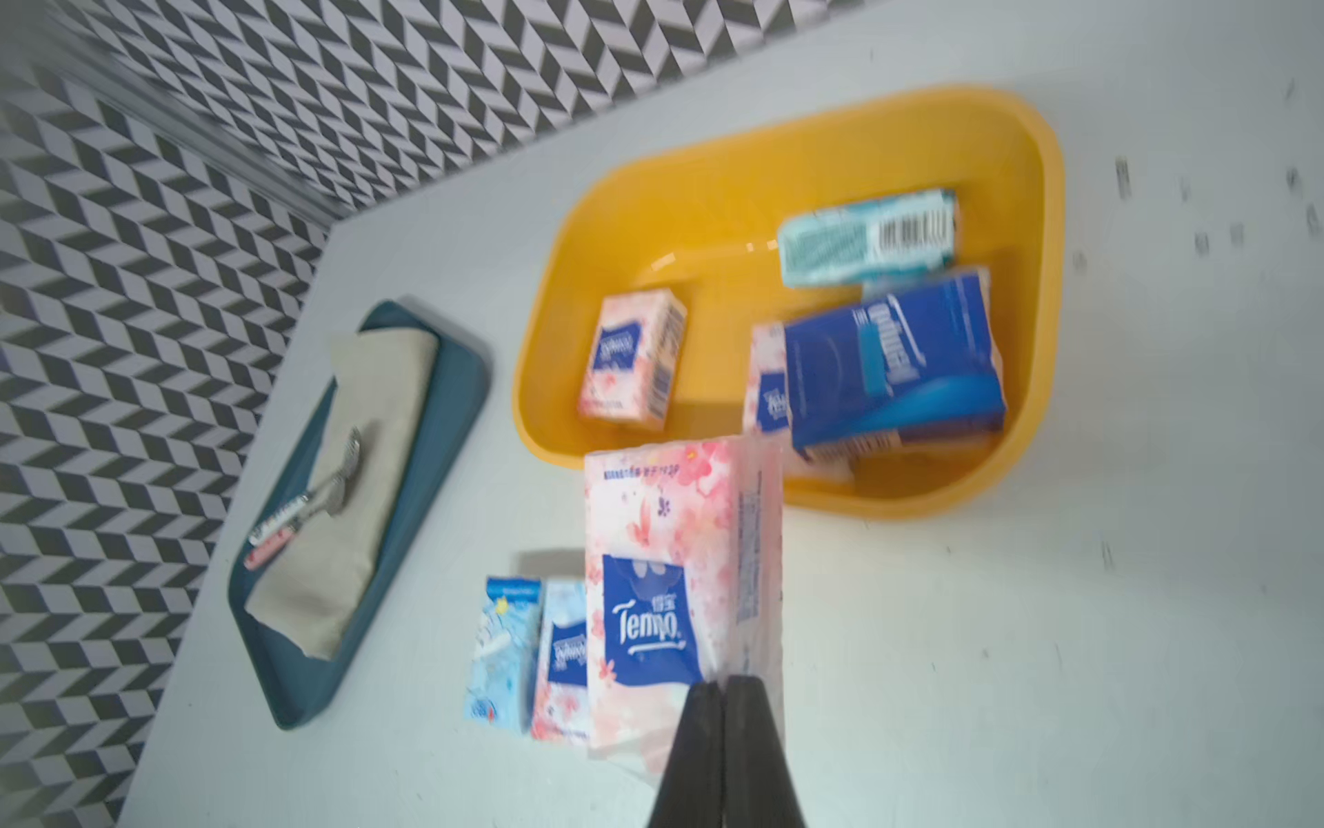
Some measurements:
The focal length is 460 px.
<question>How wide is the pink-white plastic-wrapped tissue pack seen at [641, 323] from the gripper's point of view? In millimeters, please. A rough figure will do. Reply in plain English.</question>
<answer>Approximately 50 mm.</answer>
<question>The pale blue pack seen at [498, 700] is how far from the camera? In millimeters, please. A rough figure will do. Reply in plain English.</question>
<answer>Approximately 243 mm.</answer>
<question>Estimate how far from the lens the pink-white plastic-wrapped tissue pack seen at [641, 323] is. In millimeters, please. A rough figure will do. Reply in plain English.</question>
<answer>It's about 262 mm away.</answer>
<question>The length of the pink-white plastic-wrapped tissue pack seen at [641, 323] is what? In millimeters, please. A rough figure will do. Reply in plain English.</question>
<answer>around 73 mm</answer>
